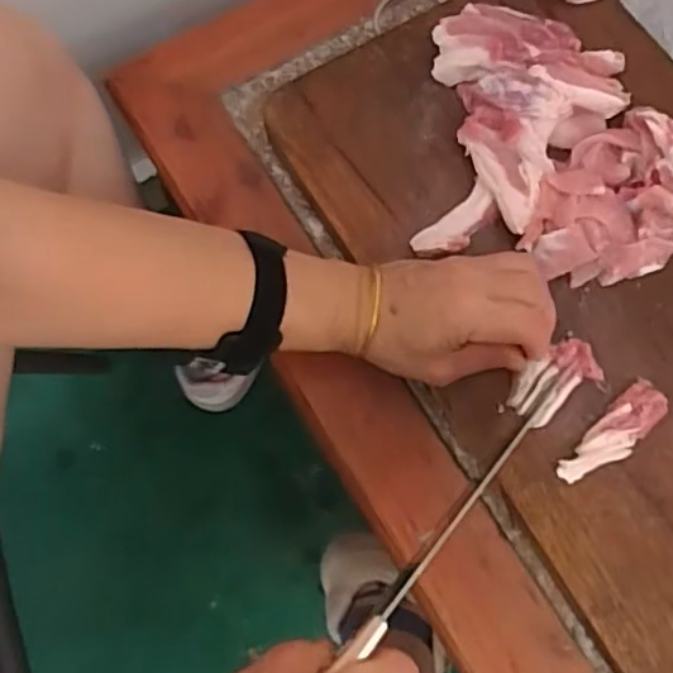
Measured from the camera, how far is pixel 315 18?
2.012 feet

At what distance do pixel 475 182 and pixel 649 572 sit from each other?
0.878ft

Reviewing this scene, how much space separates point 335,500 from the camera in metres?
0.995

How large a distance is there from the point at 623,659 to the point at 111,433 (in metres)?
0.685

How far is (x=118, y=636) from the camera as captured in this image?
0.935 m

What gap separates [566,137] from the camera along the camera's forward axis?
52.0cm

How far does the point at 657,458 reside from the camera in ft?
1.550

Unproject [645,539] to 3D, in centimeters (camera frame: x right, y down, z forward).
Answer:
(18.7, 12.0, 46.4)

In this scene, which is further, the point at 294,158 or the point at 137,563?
the point at 137,563

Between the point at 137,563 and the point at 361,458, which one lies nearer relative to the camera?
the point at 361,458

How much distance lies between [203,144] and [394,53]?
0.549 feet

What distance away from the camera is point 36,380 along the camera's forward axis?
0.934m

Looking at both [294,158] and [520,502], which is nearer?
[520,502]

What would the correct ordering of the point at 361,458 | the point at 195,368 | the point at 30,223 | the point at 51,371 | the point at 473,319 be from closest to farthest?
the point at 30,223 < the point at 473,319 < the point at 361,458 < the point at 195,368 < the point at 51,371

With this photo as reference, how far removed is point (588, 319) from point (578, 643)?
199 mm

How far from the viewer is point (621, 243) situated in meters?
0.491

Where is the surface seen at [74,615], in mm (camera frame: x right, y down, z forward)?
(-298, 310, 920)

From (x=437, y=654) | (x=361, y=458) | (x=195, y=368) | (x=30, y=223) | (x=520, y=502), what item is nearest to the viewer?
(x=30, y=223)

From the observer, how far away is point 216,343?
41.1 centimetres

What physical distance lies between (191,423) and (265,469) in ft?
0.368

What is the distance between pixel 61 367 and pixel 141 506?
0.199m

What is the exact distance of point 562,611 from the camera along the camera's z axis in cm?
48.8

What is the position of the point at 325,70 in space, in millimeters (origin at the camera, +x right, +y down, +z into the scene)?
(-9, -210, 554)
